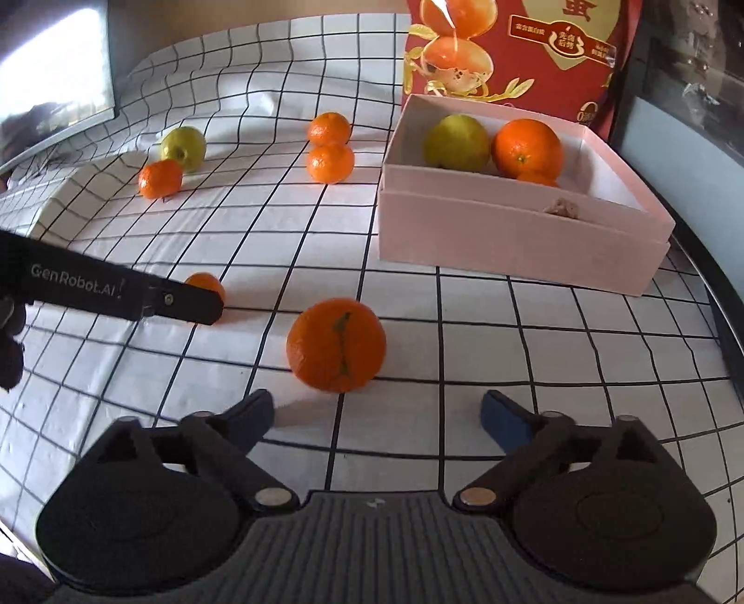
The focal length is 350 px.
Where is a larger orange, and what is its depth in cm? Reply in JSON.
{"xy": [336, 344], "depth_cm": 13.8}
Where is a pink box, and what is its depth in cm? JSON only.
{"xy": [511, 242], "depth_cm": 19.5}
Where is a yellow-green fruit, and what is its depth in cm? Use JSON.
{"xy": [455, 142], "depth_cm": 26.3}
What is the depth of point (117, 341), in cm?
17.9
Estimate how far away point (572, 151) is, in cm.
30.2
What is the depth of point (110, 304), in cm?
9.3
